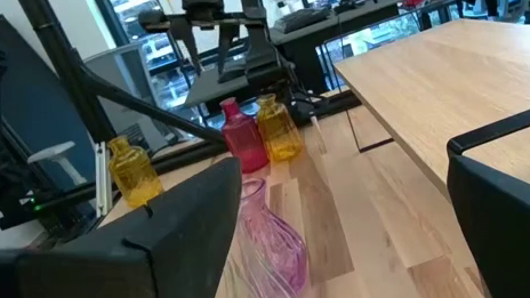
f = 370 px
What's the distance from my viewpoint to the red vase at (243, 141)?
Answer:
roughly 25.2 inches
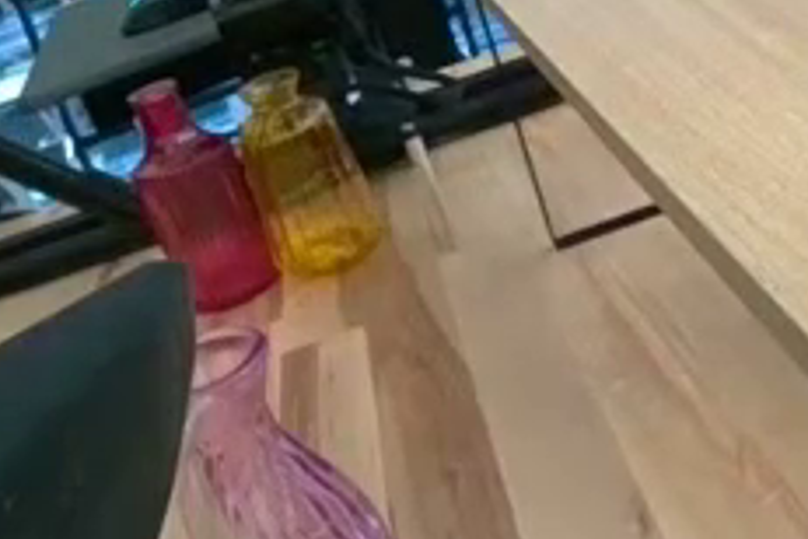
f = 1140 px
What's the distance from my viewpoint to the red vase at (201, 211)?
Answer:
roughly 25.3 inches
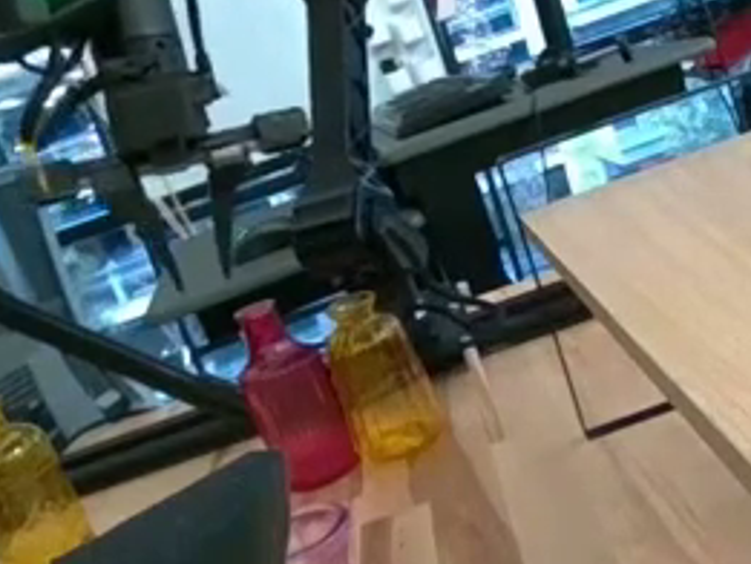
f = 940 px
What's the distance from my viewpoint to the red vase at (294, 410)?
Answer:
roughly 25.2 inches
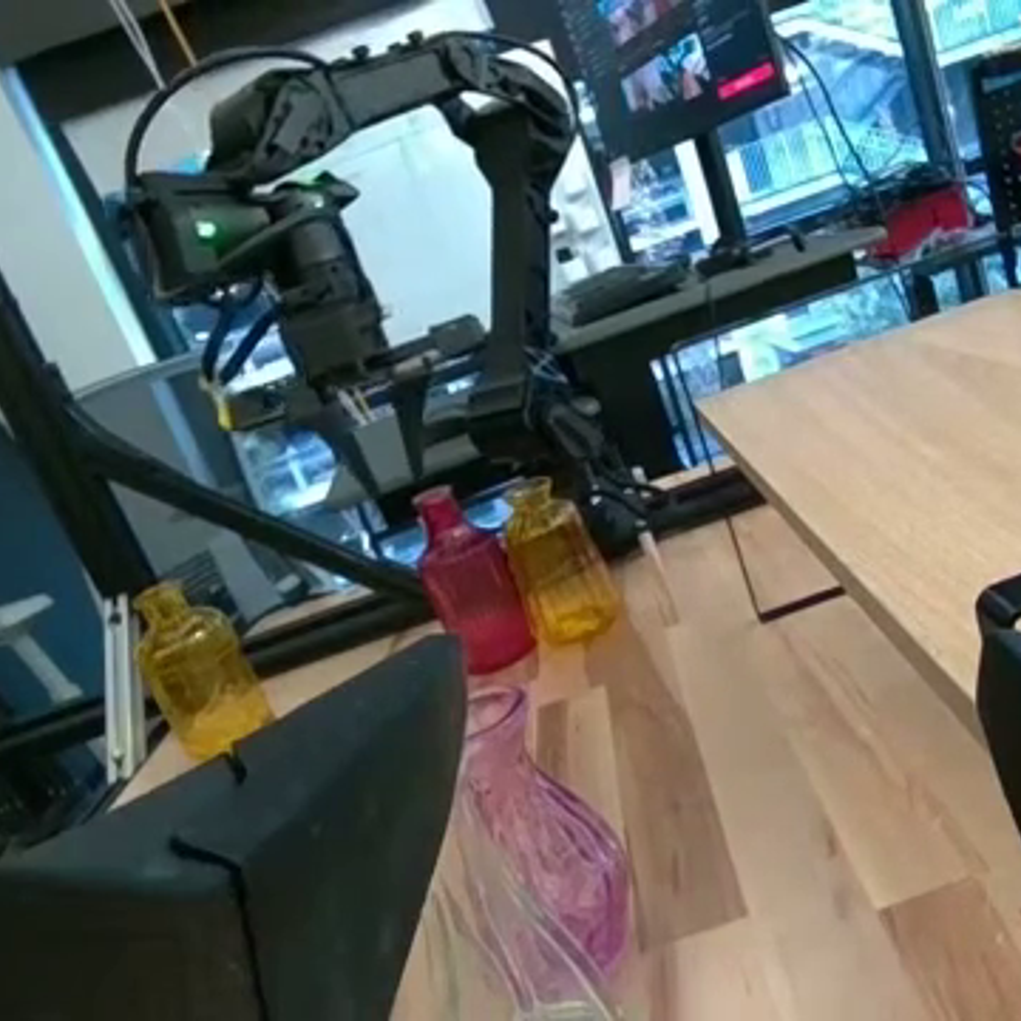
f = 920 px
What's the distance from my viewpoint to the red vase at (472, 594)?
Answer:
roughly 25.2 inches
